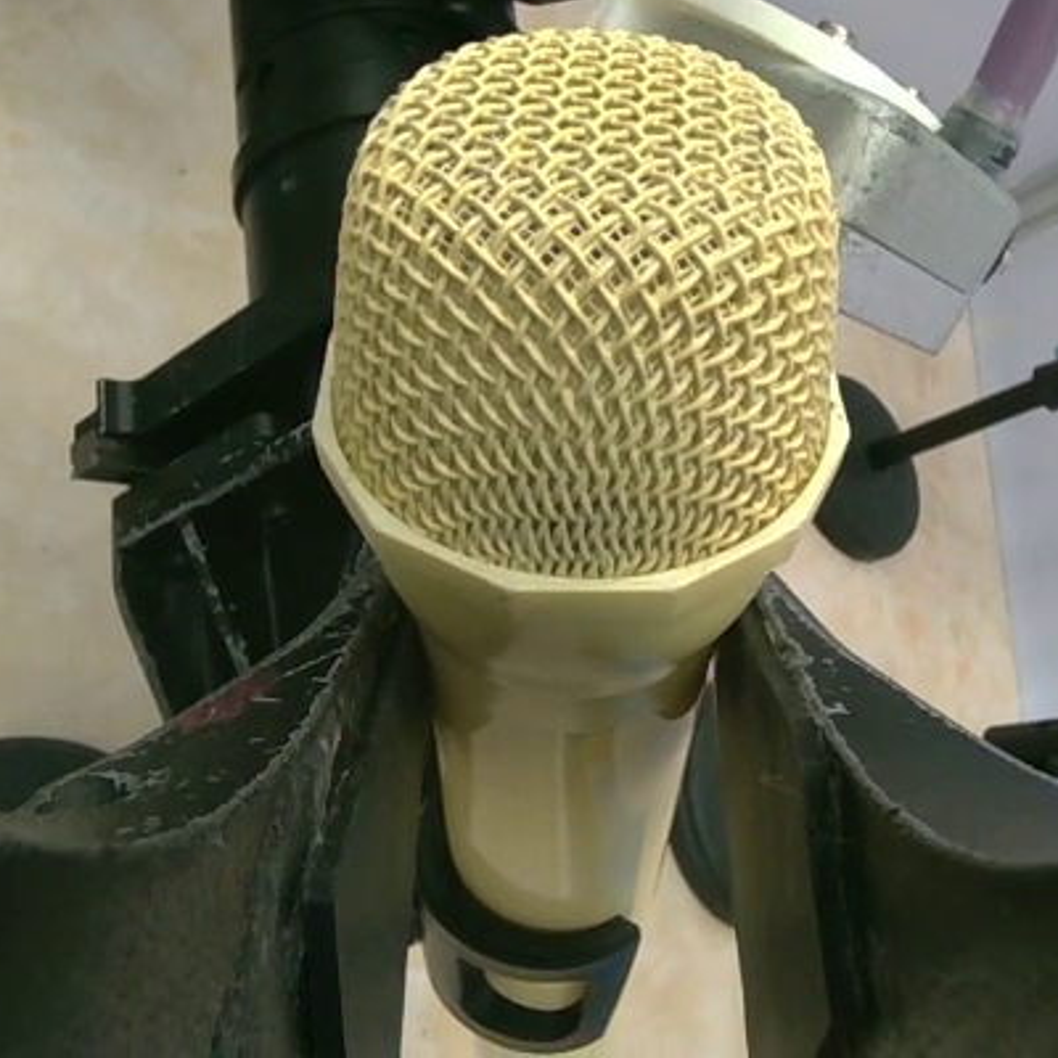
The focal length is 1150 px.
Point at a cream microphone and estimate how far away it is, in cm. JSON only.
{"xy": [577, 398], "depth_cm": 8.7}
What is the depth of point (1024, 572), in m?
0.79
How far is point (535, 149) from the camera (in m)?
0.09
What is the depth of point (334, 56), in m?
0.20
